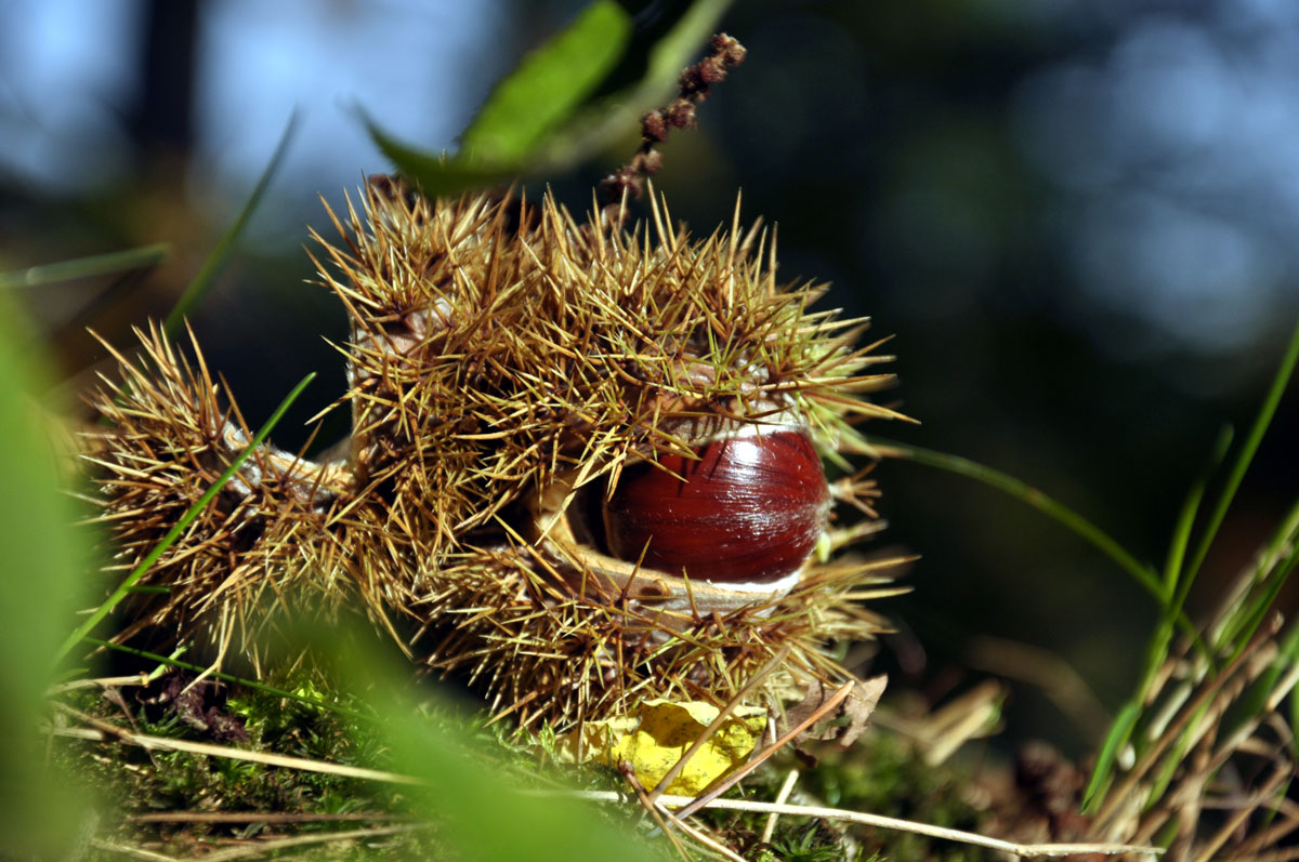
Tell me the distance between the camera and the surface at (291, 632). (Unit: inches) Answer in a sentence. It's roughly 4.6 in from the lens.
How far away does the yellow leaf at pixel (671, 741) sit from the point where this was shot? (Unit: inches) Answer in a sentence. I'd say 4.5 in.
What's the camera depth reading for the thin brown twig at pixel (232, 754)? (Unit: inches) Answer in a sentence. It's about 4.0 in away.
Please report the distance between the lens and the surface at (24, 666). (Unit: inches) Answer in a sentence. It's 1.7 in away.
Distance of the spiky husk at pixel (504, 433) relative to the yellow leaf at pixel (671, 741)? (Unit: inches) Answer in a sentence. I get 1.6 in.
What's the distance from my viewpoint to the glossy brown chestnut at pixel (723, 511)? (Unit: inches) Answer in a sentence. It's about 4.6 in away.
